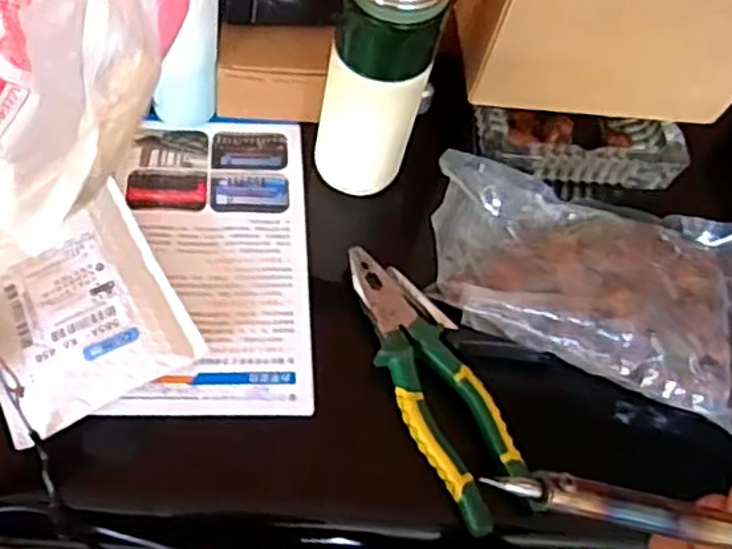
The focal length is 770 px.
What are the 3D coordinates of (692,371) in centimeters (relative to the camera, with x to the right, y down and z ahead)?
(20.4, 5.9, 53.0)

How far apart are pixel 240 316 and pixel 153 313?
0.199 feet

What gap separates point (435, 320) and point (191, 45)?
0.262 meters

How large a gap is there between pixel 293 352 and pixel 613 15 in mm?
306

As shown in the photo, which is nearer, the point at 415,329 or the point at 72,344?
the point at 72,344

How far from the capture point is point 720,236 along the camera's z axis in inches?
23.65

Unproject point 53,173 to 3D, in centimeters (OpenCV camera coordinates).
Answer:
(-14.2, -4.6, 32.8)

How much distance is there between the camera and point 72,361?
0.466 metres

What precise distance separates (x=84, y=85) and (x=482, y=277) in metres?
0.317

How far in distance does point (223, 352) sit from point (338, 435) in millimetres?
241

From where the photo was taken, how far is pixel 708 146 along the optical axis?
692 millimetres

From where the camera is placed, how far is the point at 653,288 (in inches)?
20.76

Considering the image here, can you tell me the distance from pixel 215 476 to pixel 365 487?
145 millimetres

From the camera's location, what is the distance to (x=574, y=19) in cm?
52.1

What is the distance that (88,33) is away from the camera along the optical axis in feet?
0.986

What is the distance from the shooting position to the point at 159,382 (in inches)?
18.97

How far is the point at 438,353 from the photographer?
0.512 metres

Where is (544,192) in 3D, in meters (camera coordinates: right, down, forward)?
(0.122, -0.061, 0.562)

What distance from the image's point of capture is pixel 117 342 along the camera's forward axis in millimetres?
474
